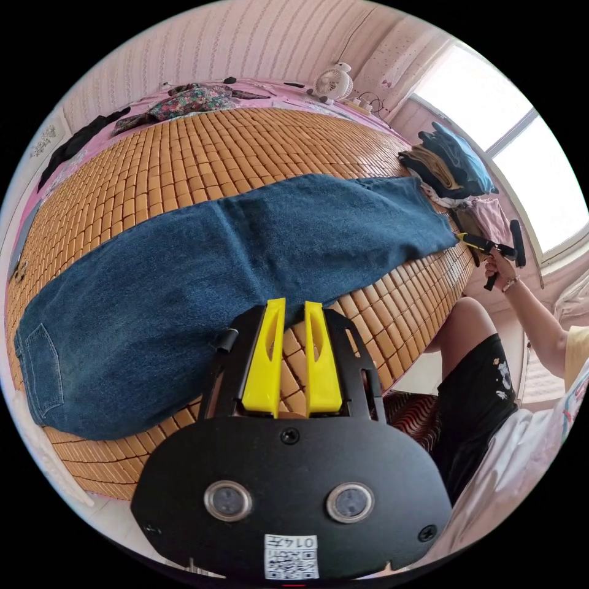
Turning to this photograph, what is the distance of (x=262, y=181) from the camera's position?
0.263 meters

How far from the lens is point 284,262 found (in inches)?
8.21

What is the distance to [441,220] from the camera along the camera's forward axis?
39.7 cm

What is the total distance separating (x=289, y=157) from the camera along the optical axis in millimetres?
307

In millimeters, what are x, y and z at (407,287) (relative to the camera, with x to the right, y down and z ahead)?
(206, -24, 283)

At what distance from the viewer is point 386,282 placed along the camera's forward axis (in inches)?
10.63

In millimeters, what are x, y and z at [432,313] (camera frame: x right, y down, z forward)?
(278, 26, 288)

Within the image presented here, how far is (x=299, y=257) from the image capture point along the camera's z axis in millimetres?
212

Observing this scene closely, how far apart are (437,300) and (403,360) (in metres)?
0.181

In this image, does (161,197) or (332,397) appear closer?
(332,397)

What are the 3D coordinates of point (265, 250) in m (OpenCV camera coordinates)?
(-0.039, -0.062, 0.206)

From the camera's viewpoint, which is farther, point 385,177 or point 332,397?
point 385,177

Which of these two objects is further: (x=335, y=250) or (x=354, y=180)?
(x=354, y=180)

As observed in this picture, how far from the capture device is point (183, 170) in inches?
8.91

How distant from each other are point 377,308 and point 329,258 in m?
0.108

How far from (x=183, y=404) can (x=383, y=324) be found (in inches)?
11.18

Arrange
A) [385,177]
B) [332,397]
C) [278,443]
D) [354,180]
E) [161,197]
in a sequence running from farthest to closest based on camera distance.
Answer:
[385,177] > [354,180] > [161,197] > [332,397] > [278,443]

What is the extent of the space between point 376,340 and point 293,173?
1.119ft

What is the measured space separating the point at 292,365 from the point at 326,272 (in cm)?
12.6

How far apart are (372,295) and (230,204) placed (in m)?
0.254

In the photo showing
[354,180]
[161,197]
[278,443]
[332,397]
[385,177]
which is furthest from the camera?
[385,177]

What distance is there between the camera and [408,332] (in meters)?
0.252

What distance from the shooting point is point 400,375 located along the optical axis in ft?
0.752
